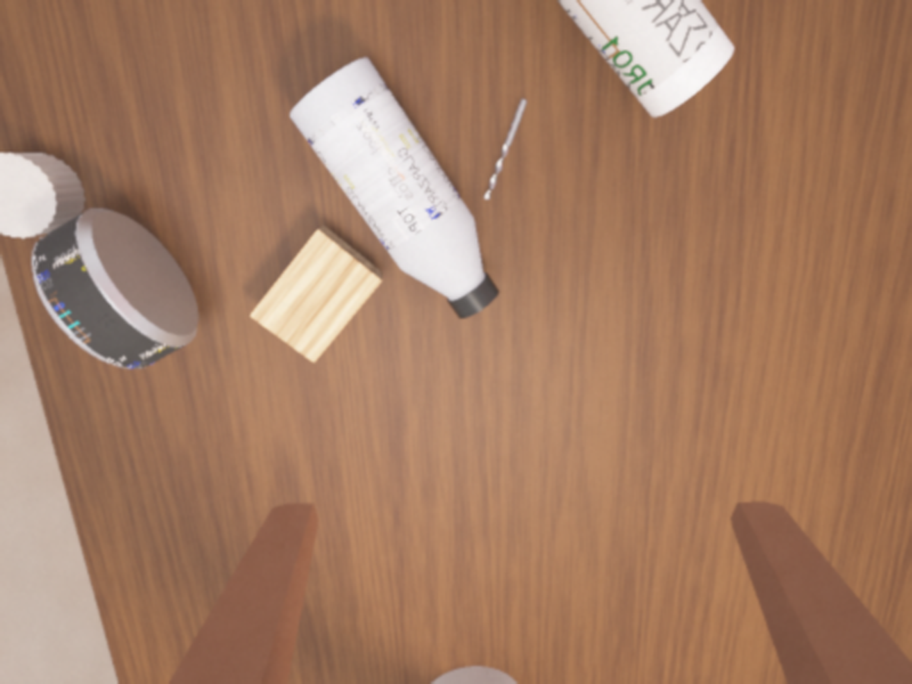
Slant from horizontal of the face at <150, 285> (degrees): 90 deg
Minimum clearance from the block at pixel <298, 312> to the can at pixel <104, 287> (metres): 0.029 metres
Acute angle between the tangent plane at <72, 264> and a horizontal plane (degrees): 28 deg
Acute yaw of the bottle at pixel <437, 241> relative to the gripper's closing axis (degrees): 57 deg
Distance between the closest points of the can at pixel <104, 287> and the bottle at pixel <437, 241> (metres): 0.109 metres
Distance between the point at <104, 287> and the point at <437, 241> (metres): 0.166 metres
